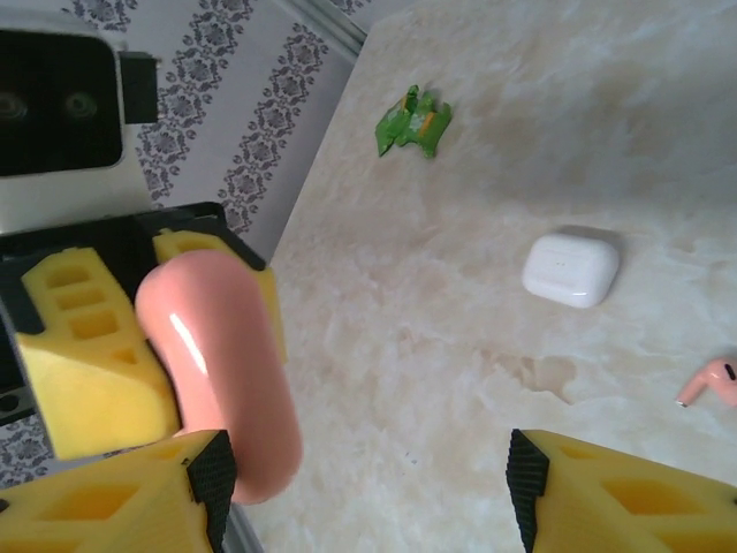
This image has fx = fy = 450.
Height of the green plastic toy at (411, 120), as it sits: 2 centimetres
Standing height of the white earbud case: 2 centimetres
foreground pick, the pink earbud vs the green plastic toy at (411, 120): the pink earbud
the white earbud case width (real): 5 centimetres
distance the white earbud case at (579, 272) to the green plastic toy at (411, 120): 29 centimetres
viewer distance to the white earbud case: 28 centimetres
